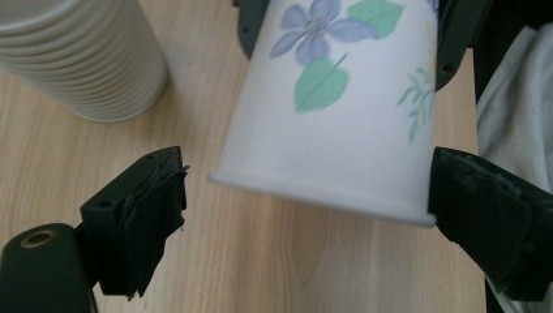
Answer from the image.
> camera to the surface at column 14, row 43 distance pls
0.103 metres
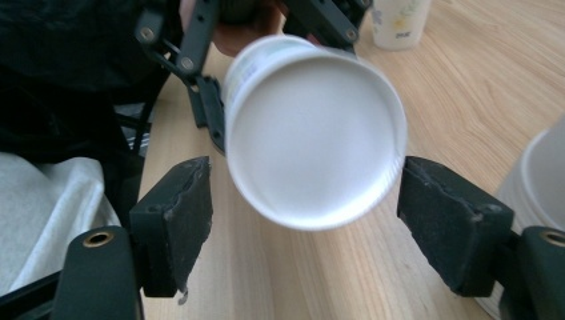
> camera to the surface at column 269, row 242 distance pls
0.220 metres
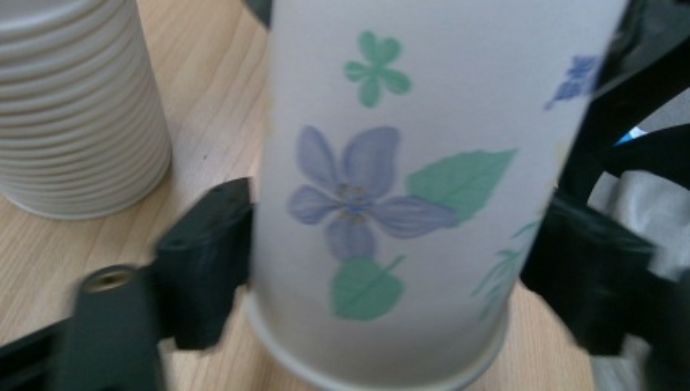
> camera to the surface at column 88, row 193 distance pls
0.141 metres
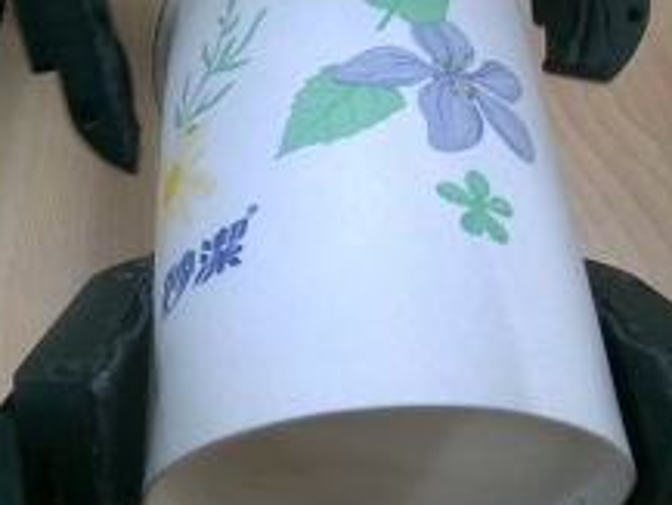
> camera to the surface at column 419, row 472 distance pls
0.067 metres
